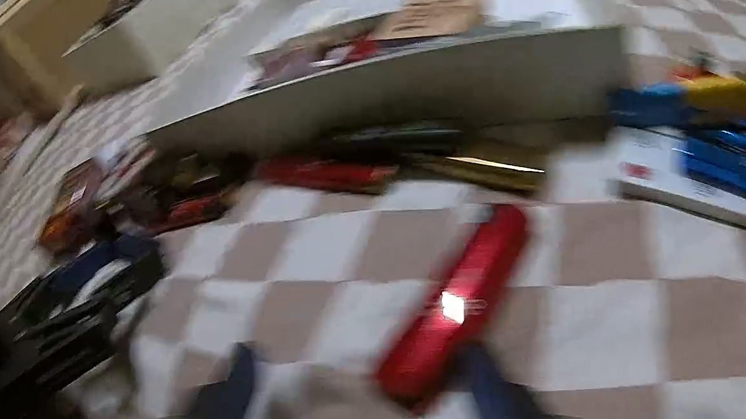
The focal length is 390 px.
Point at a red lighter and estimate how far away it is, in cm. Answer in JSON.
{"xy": [458, 306], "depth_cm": 11.9}
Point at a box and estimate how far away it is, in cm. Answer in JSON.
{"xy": [131, 50], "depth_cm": 46.7}
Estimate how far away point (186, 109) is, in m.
0.295
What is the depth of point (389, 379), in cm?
11.2
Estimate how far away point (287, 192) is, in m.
0.212
